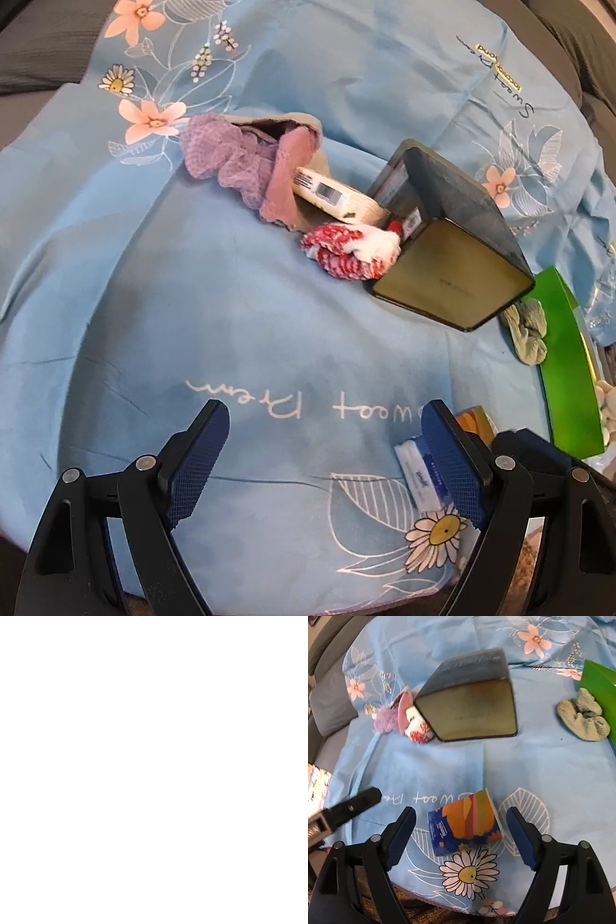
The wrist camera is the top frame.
What's the length of the vector from the red-white sock at (351, 246) to the dark box at (447, 246)? Give it in cm.
=> 6.8 centimeters.
What distance separates the green box at (569, 360) from the camera? Give it in cm.
=> 25.0 centimeters.
How far into the scene is the red-white sock at (351, 246), counting from the camera? Give it in cm.
=> 18.0 centimeters.
Work out how far the dark box at (447, 246) is from the camera's viewpoint. Give it in cm.
=> 17.9 centimeters.
The white packet at (334, 195) or the spot at (180, 340): which one is nearer the camera?
=> The spot at (180, 340).
Judge whether the spot at (378, 331) lies more than 28 centimeters away from the camera. Return a boolean.
=> False
